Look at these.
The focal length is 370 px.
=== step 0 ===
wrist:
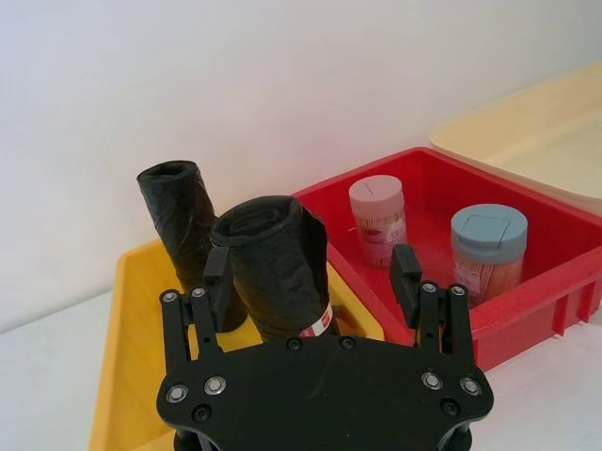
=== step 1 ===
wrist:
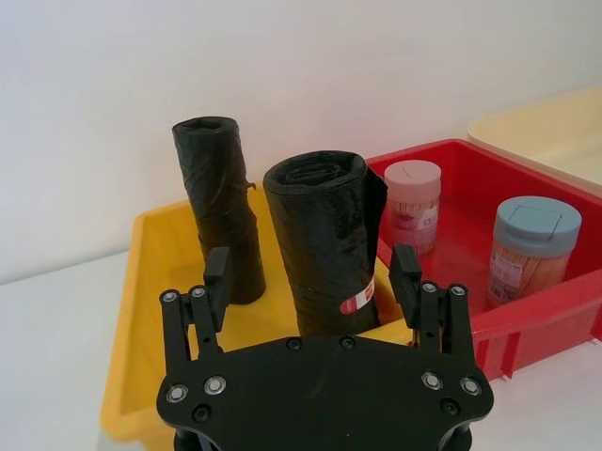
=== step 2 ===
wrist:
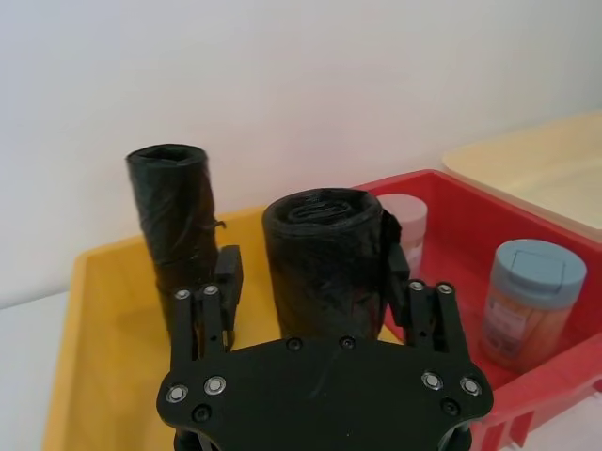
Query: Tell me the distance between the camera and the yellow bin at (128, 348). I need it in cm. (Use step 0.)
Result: Around 28.2 centimetres.
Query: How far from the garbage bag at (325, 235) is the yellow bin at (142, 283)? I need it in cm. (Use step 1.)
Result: Close to 18.3 centimetres.
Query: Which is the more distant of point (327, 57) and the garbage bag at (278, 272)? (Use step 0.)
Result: The more distant is point (327, 57).
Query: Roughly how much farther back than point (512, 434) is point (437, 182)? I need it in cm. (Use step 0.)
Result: That's about 19.2 centimetres.
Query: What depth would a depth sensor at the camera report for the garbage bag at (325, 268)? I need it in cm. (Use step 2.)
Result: Around 15.2 centimetres.
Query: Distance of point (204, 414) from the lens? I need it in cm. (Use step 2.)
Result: Roughly 9.7 centimetres from the viewpoint.
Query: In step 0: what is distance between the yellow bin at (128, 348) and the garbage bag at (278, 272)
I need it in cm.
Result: Just about 17.2 centimetres.
